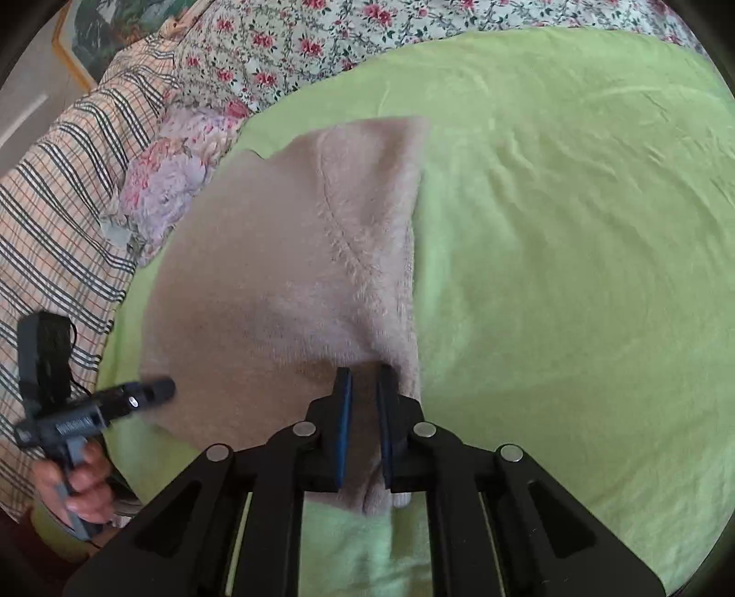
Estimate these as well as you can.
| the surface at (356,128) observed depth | 19.6 cm. |
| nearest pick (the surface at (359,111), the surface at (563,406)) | The surface at (563,406). |
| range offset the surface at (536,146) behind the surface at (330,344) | 4.3 cm. |
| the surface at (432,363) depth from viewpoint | 13.1 cm. |
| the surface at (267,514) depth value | 4.7 cm. |
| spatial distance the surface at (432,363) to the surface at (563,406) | 6.5 cm. |
